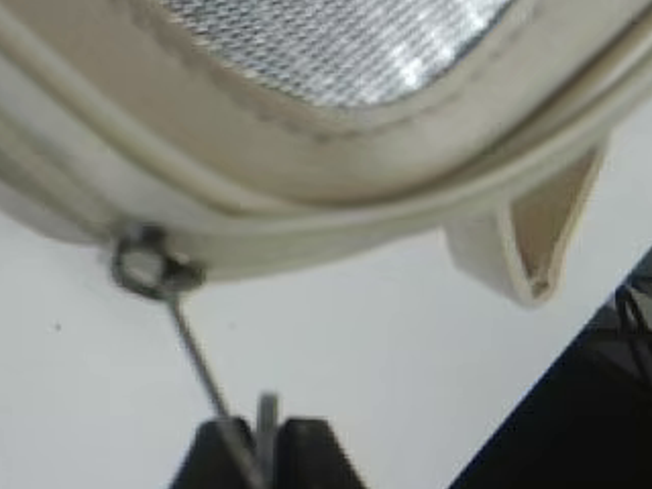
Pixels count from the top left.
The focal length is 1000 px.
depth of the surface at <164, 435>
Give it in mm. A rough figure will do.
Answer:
255
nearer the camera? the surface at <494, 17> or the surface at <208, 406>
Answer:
surface at <494, 17>
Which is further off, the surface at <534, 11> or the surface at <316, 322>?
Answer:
surface at <316, 322>
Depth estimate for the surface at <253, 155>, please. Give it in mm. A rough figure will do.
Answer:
114
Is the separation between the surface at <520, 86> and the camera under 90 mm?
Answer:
no
